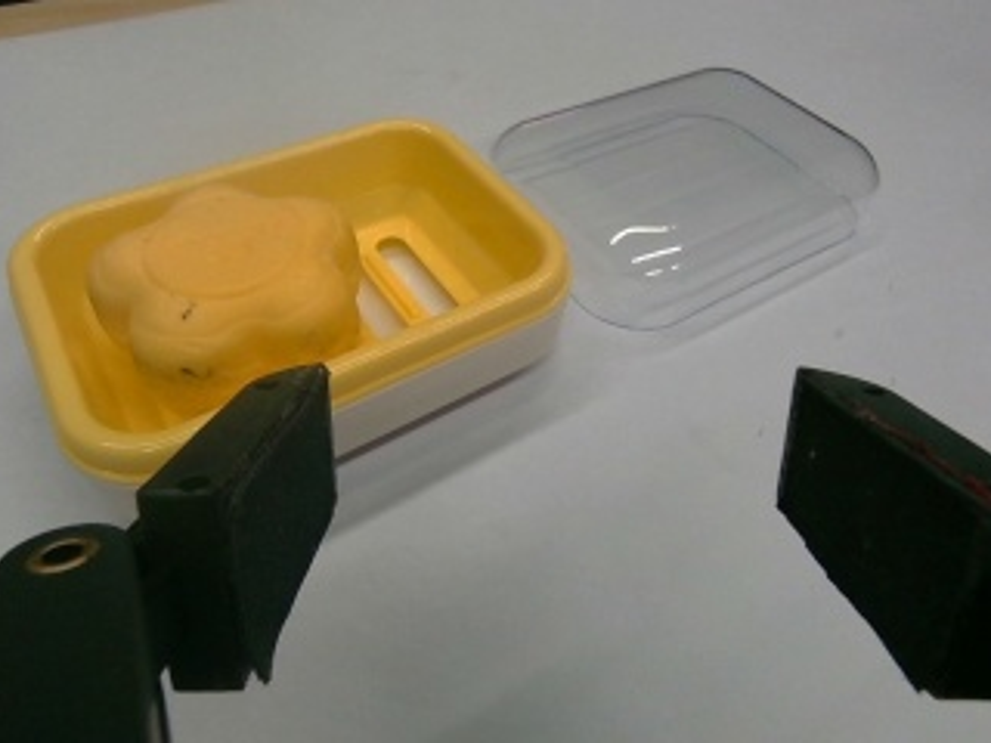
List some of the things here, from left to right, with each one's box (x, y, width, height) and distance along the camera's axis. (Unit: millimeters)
1. yellow soap dish: [9, 121, 561, 362], 210 mm
2. orange flower-shaped soap: [87, 186, 272, 204], 150 mm
3. clear plastic lid: [492, 68, 388, 263], 260 mm

